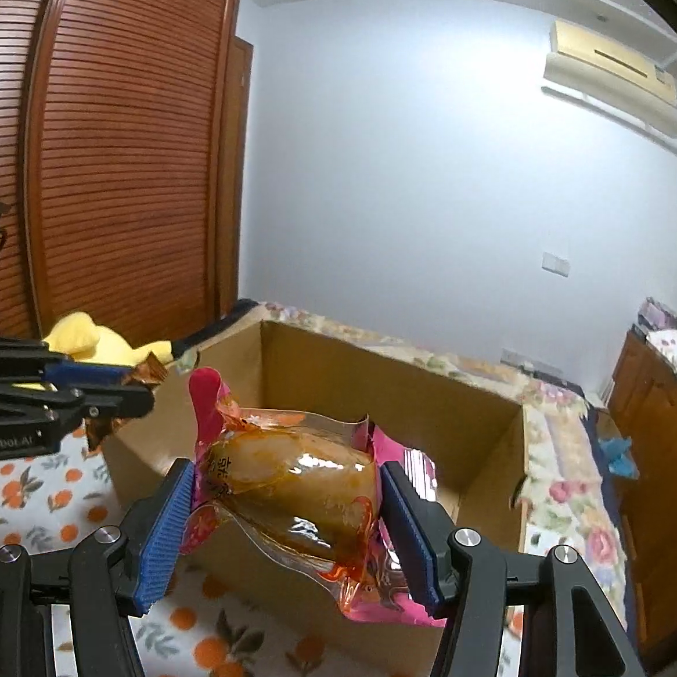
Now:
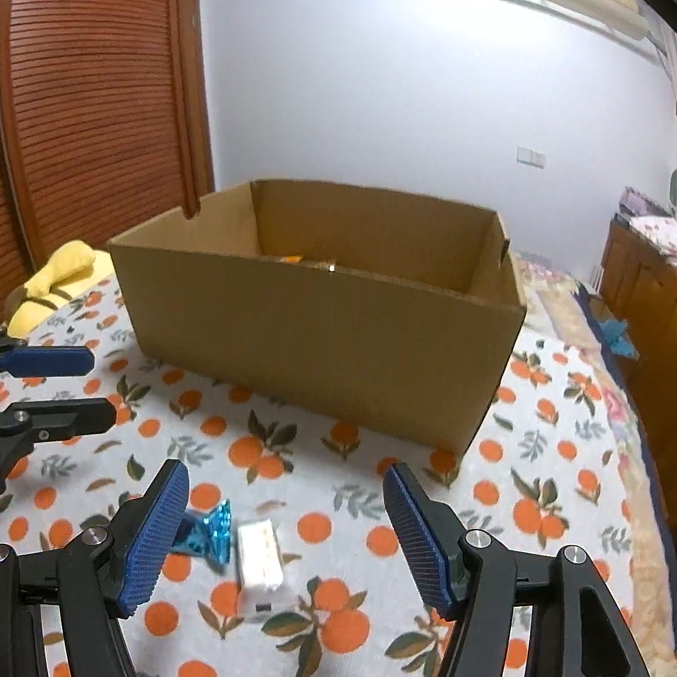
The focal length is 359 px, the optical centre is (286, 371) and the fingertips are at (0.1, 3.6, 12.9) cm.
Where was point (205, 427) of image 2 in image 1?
[175, 618]
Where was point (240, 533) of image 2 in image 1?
out of view
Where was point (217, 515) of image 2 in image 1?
out of view
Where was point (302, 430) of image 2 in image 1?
[269, 640]
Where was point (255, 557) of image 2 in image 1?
out of view
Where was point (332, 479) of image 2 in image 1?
out of view
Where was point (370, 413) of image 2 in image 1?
[338, 631]
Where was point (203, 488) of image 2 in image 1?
out of view
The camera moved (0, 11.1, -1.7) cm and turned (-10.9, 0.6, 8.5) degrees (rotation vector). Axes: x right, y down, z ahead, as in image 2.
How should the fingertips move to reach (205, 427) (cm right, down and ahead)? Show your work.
In image 1: (175, 618)
Lens distortion: too large to triangulate
Estimated depth ~ 26.3 cm
Right of the camera ~ -6.1 cm
Down from the camera ~ 4.2 cm
From the fingertips = (right, down, depth) - fingertips = (-6.1, 4.2, 26.3) - (0.1, 3.6, 12.9) = (-6.2, 0.6, 13.4) cm
If I closed now, would that point be between the fingertips? no
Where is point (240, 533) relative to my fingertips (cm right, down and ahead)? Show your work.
In image 1: out of view, so can't triangulate
Estimated depth ~ 18.3 cm
Right of the camera ~ -2.5 cm
Down from the camera ~ 9.0 cm
From the fingertips = (right, down, depth) - fingertips = (-2.5, 9.0, 18.3) - (0.1, 3.6, 12.9) = (-2.6, 5.4, 5.4) cm
If I closed now, would that point be between the fingertips? no
